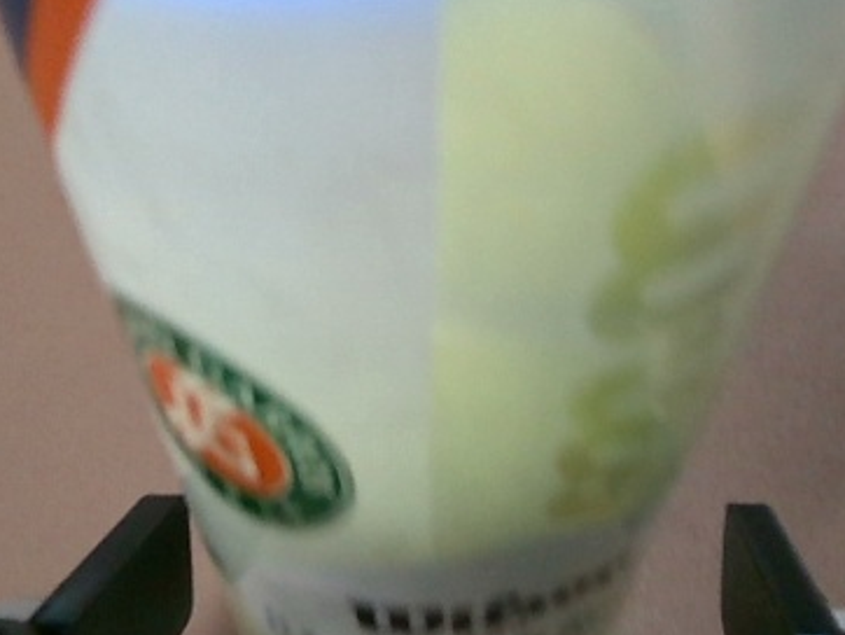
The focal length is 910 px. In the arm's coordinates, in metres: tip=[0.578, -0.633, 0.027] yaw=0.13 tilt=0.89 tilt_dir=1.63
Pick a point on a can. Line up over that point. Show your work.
Can: pixel (346, 117)
Going straight down, the gripper lands at: (455, 624)
Offset right in the picture ≈ -0.011 m
Offset up in the picture ≈ -0.021 m, ignoring height (the point only appears above the landing spot because of the viewpoint)
Picture right, in the arm's axes = (cos(yaw), sin(yaw)) = (cos(0.13), sin(0.13)) = (0.992, 0.130)
Picture up, in the arm's axes = (-sin(yaw), cos(yaw)) = (-0.130, 0.992)
Move = offset right × picture right + offset up × picture up = -0.011 × (0.992, 0.130) + (-0.021) × (-0.130, 0.992) = (-0.008, -0.022) m
Goal = tip + move = (0.578, -0.633) + (-0.008, -0.022) = (0.570, -0.655) m
Length of the move = √((-0.008)² + (-0.022)²) = 0.023 m
Lined up before the move (within 0.02 m)? 0.023 ≥ 0.02, so no
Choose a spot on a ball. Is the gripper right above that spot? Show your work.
Ball: pixel (545, 257)
Going straight down, the gripper lands at: (455, 624)
Offset right in the picture ≈ 0.005 m
Offset up in the picture ≈ -0.022 m, ignoring height (the point only appears above the landing spot because of the viewpoint)
Picture right, in the arm's axes = (cos(yaw), sin(yaw)) = (cos(0.13), sin(0.13)) = (0.992, 0.130)
Picture up, in the arm's axes = (-sin(yaw), cos(yaw)) = (-0.130, 0.992)
Move = offset right × picture right + offset up × picture up = 0.005 × (0.992, 0.130) + (-0.022) × (-0.130, 0.992) = (0.008, -0.021) m
Goal = tip + move = (0.578, -0.633) + (0.008, -0.021) = (0.586, -0.654) m
Length of the move = √(0.008² + (-0.021)²) = 0.022 m
Lined up (within 0.02 m)? 0.022 ≥ 0.02, so no
